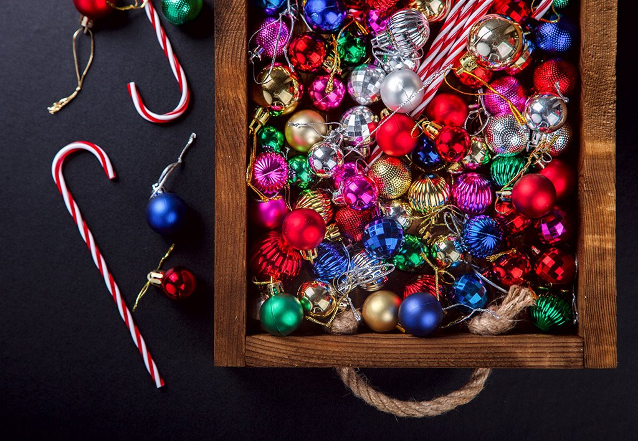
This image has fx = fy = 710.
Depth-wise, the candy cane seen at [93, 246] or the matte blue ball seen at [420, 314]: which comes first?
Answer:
the matte blue ball
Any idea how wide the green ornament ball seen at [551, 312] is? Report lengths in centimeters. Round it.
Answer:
2 cm
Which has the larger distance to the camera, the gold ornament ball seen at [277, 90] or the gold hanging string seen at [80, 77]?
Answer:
the gold hanging string
